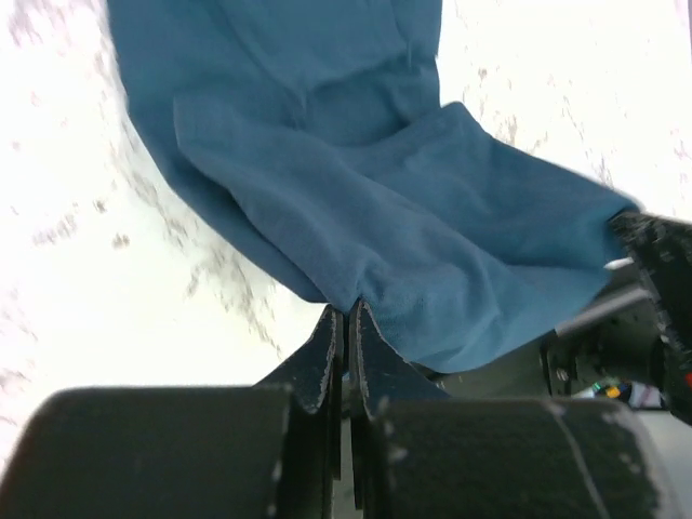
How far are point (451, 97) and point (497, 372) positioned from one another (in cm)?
26.7

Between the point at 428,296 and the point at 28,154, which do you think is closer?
the point at 428,296

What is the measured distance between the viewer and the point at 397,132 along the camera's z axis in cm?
32.3

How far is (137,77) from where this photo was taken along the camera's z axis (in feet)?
0.864

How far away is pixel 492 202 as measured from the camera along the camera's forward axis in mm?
282

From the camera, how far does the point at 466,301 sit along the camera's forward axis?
0.550 ft

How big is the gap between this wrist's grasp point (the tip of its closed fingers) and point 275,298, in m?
0.181

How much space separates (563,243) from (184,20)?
275 millimetres

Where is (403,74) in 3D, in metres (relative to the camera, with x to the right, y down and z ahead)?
(0.042, -0.152, 0.342)

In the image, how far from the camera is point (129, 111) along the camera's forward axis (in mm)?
265

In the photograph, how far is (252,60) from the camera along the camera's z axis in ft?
0.949

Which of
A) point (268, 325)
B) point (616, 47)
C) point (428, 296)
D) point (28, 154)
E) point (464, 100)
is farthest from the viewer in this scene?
point (616, 47)

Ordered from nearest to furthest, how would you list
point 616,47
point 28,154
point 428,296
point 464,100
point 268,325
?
point 428,296 < point 28,154 < point 268,325 < point 464,100 < point 616,47

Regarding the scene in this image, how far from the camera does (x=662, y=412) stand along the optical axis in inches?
19.86

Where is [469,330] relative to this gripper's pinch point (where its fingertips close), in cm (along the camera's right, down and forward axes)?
(4.8, 0.9, 1.8)

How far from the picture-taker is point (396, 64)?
1.112 ft

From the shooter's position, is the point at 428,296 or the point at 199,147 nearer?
the point at 428,296

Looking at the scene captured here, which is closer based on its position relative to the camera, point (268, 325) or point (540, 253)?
point (540, 253)

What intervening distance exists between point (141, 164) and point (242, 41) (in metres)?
0.107

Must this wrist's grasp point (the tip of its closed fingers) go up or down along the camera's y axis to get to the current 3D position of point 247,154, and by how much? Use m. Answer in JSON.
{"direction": "up", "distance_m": 0.084}

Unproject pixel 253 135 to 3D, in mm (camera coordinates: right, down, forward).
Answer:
(-63, -80, 268)

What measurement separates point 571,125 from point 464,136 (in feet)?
0.692

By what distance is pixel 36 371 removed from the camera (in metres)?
0.258

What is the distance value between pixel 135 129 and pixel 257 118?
7.7 cm

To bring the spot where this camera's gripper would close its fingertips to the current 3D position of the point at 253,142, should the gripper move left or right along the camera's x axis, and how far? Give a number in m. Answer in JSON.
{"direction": "left", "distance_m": 0.060}

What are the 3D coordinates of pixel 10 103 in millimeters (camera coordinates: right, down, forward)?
(-201, -93, 246)

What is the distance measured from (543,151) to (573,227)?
223 millimetres
